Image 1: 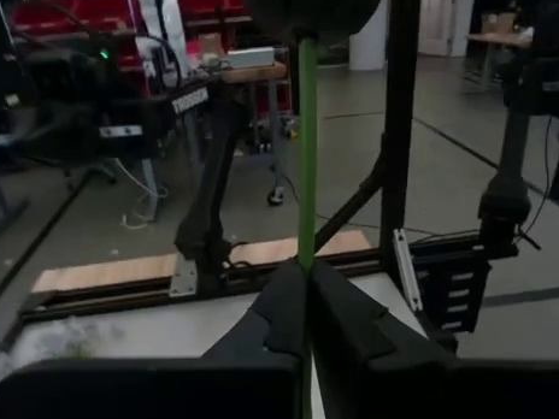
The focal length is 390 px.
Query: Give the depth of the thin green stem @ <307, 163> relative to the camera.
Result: Approximately 110 millimetres
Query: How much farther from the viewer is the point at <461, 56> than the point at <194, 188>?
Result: Approximately 2633 millimetres
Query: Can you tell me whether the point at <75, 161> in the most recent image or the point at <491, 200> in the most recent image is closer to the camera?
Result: The point at <75, 161> in the most recent image
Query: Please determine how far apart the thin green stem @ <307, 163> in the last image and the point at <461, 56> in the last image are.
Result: Approximately 6837 millimetres
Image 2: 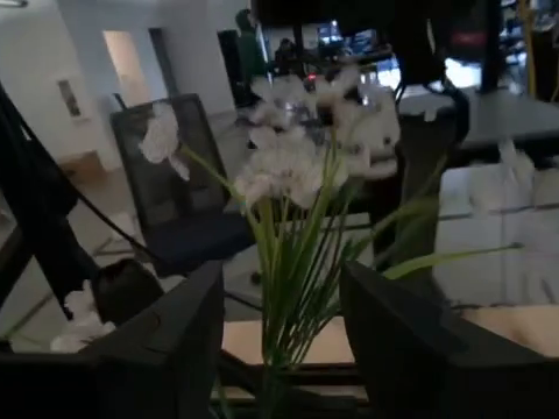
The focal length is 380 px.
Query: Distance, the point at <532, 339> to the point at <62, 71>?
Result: Approximately 4604 millimetres
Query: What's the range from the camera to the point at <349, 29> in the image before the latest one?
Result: Approximately 99 millimetres
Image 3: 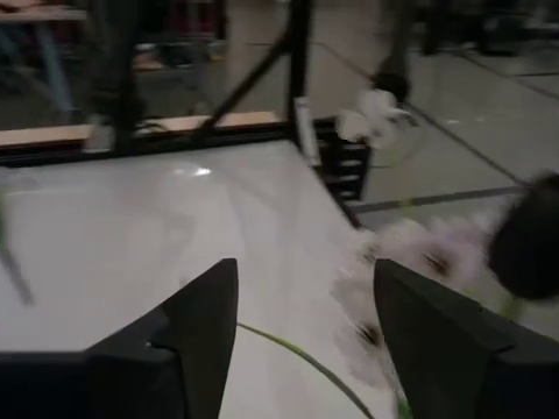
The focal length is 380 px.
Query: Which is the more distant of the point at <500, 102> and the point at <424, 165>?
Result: The point at <500, 102>
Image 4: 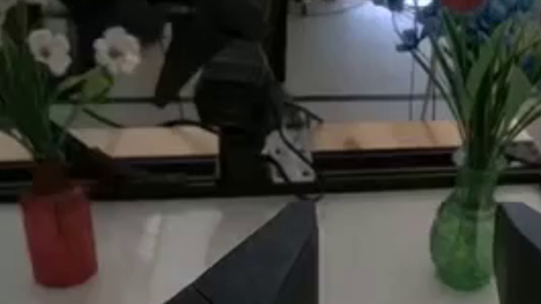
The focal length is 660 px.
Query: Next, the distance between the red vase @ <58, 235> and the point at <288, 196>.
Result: Approximately 271 millimetres
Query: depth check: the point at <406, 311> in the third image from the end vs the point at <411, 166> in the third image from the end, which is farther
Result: The point at <411, 166> in the third image from the end
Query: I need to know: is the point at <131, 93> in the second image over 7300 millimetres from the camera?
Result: No
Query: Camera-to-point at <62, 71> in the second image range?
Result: Approximately 3845 millimetres
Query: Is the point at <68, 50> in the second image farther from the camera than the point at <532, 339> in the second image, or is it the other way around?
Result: The point at <68, 50> in the second image
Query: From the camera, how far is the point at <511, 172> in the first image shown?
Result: Approximately 765 millimetres
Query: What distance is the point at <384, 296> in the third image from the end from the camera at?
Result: Approximately 81 millimetres
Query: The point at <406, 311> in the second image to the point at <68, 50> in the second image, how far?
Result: Approximately 4720 millimetres
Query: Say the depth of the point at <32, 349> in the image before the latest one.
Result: Approximately 430 millimetres
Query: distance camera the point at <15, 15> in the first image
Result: Approximately 3580 millimetres
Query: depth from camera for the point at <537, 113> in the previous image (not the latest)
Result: Approximately 3299 millimetres
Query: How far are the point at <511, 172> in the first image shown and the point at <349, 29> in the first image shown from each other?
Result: Approximately 796 millimetres
